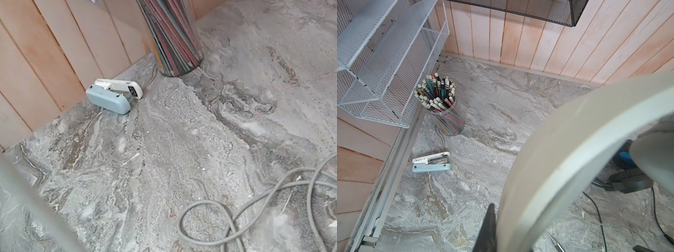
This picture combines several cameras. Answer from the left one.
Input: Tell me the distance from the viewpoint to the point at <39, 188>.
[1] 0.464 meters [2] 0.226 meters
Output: [1] 0.464 meters
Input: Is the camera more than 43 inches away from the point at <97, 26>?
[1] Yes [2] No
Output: [2] No
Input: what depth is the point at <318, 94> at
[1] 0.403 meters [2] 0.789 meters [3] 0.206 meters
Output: [1] 0.403 meters
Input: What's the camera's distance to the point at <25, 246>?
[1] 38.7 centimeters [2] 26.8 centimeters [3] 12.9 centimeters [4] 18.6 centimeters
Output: [1] 38.7 centimeters
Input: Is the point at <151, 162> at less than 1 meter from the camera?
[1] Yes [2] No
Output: [1] Yes
